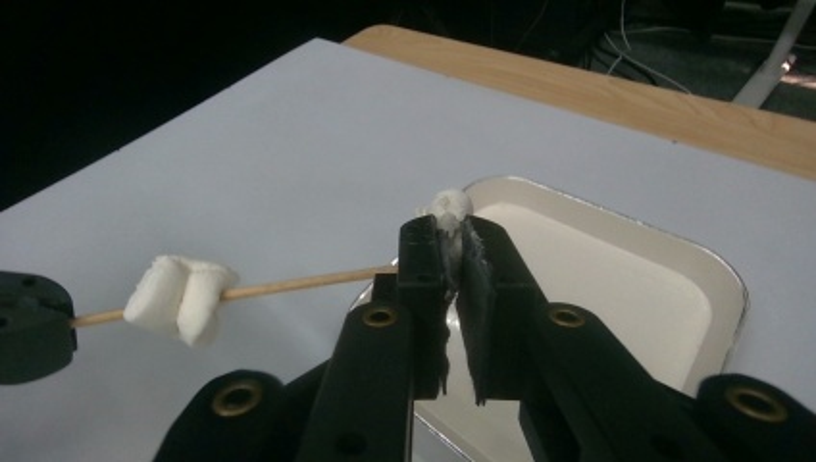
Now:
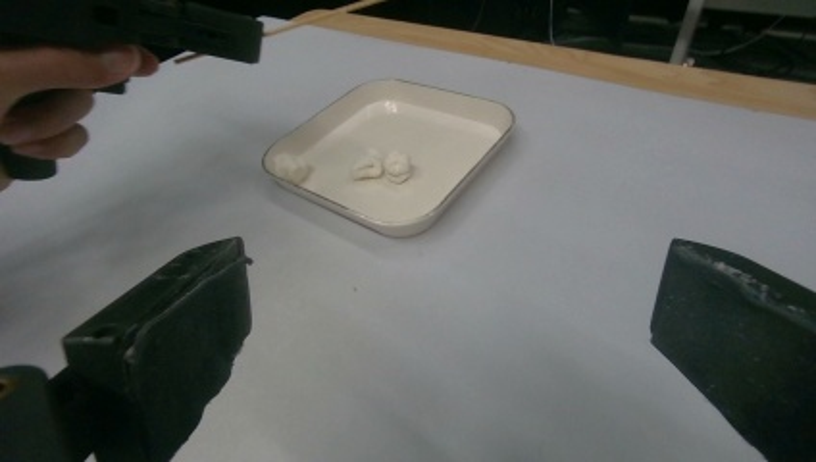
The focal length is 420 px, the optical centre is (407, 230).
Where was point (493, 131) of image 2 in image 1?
[693, 288]
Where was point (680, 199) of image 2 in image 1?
out of view
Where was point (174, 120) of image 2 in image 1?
[216, 207]
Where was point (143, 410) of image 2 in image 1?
on the gripper
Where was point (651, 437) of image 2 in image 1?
out of view
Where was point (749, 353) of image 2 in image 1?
on the gripper
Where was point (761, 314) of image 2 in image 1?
on the gripper
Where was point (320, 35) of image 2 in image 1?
[394, 74]
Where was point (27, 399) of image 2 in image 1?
on the gripper
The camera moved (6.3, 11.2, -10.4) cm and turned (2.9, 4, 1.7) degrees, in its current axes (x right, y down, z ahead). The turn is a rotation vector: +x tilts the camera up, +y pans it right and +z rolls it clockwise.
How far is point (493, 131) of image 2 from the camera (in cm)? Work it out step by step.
Match in image 1: (693, 288)
Lens distortion: small
With the camera's turn undone = (693, 288) rotated by (-2.9, -4, -1.7) degrees = (656, 299)
Disparity in y = 299 - 131 = 168 px
Pixels from centre = 299 - 230 = 69 px
Depth = (focal length · move down - pixels from centre · move ahead) / disparity = (420 · 11.2 - 69 · (-10.4)) / 168 = (4704 - (-717.6)) / 168 = 5421.6 / 168 = 32.3 cm
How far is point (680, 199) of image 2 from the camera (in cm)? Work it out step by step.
Match in image 1: out of view, so can't triangulate
Depth ≈ 25.3 cm
